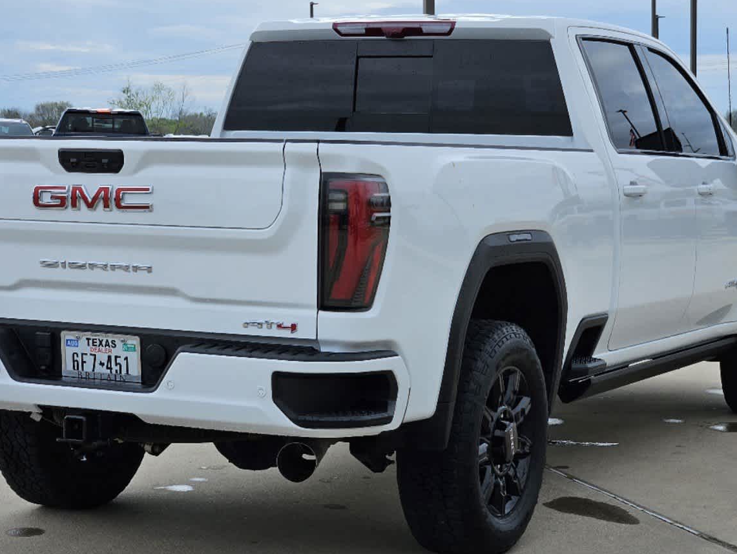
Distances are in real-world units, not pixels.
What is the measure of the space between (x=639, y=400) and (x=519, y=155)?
3932mm

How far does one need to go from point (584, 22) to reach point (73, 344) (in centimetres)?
288

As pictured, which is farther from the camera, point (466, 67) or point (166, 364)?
point (466, 67)

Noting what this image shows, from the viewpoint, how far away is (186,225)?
473 cm

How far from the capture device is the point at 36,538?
569 cm

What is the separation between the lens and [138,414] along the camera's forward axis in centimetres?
481

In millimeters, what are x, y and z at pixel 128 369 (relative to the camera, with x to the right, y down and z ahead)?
(-792, 304, 4864)

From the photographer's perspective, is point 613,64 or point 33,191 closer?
point 33,191

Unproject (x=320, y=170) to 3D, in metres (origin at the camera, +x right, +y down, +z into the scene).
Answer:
(-0.15, -0.33, 4.54)

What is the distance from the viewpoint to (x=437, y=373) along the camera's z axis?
191 inches

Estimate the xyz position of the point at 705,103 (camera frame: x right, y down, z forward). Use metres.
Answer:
(1.74, -0.90, 7.66)

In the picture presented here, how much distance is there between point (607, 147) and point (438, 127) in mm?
812

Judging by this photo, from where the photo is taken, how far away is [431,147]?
481 cm

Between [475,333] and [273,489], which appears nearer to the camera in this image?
[475,333]

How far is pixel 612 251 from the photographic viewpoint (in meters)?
6.15

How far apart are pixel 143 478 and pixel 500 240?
2392 millimetres

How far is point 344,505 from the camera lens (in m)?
6.26

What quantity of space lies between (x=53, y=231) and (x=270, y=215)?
2.79 ft

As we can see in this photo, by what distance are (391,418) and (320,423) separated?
0.76 ft

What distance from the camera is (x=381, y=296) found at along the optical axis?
458cm

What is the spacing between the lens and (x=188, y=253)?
15.5 ft
